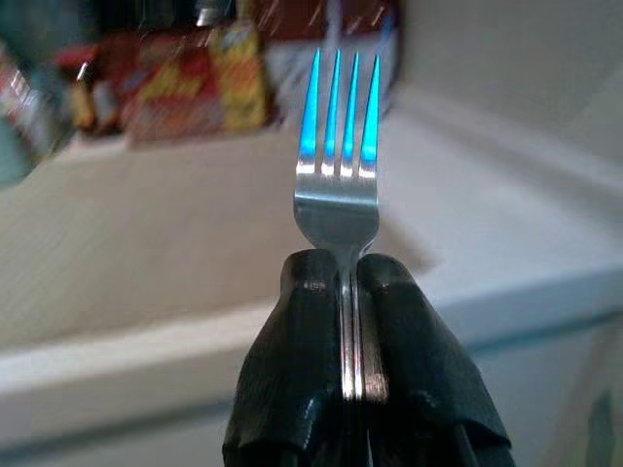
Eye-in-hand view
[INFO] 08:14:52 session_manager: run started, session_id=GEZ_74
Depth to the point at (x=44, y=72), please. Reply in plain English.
51.4cm from the camera.
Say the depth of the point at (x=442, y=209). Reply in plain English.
It's about 28.9cm away.
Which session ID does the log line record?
The session ID in the log is GEZ_74.
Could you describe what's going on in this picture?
A gripper with two black fingers is holding a metal fork upright in front of a pale countertop. Behind it, some colourful packages and containers stand near the back of the counter. The background is blurry, while the fork is fairly clear.
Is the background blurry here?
Yes, it's quite blurry.
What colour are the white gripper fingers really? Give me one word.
Black
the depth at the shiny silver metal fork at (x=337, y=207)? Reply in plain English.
Approximately 12.1cm.
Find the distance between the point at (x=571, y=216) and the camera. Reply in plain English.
I'd estimate 26.0cm.
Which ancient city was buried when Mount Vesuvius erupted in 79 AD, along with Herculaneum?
Pompeii
